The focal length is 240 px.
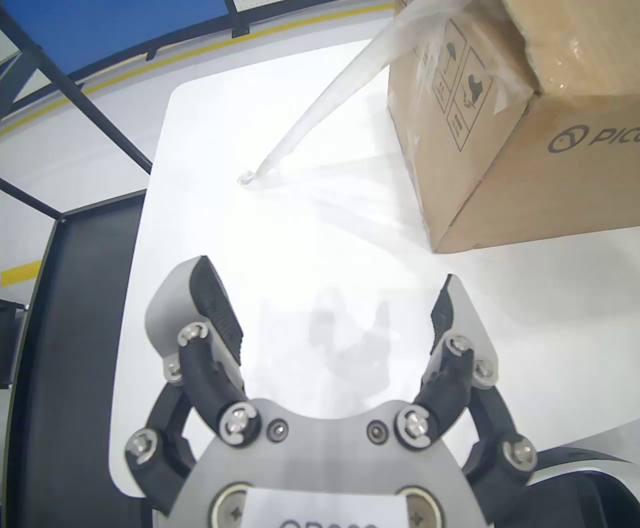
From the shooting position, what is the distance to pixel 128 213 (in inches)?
23.33

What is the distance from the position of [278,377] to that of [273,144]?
0.292 metres

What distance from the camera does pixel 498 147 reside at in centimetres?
11.9

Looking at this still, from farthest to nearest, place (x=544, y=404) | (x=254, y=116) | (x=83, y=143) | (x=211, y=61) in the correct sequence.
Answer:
1. (x=211, y=61)
2. (x=83, y=143)
3. (x=254, y=116)
4. (x=544, y=404)

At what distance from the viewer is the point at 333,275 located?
0.240 metres

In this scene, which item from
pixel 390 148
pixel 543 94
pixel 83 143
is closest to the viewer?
pixel 543 94

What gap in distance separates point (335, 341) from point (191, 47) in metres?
2.497

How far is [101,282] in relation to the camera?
1.691 feet

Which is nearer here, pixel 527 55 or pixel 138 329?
pixel 527 55

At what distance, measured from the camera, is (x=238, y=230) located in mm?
277

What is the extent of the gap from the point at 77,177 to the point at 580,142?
1933 mm

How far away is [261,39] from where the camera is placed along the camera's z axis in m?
1.625

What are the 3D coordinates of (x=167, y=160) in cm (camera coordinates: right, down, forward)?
(-23.4, -15.2, 34.1)

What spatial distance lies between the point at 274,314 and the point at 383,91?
34.4 cm

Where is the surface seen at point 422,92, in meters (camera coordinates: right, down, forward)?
(0.083, -0.149, 0.201)

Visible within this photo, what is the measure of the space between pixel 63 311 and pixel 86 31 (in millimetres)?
2228

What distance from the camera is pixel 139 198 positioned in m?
0.590

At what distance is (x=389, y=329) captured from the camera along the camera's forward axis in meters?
0.214

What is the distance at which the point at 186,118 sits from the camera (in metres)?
0.374

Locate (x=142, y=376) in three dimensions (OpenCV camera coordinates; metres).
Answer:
(-0.180, 0.110, 0.225)

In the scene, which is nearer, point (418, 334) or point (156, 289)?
point (418, 334)

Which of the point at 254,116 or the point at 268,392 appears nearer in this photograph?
the point at 268,392

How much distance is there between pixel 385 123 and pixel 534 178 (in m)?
0.224
